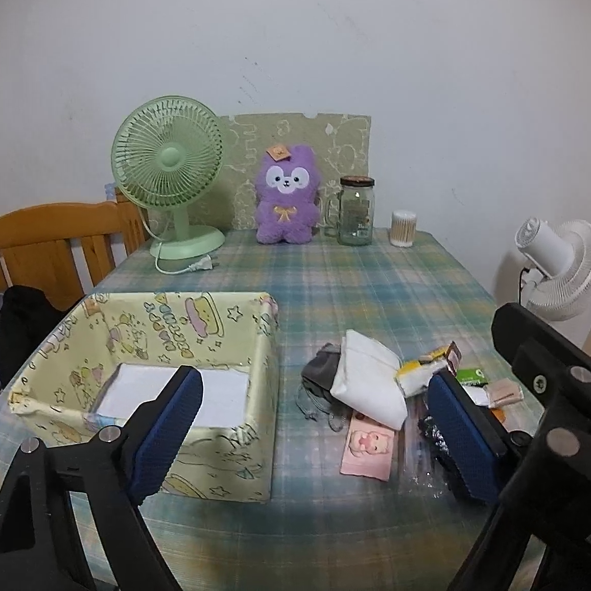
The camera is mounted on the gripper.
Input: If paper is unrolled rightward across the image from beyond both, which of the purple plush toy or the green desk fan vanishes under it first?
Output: the green desk fan
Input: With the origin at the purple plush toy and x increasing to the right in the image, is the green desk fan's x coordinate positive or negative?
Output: negative
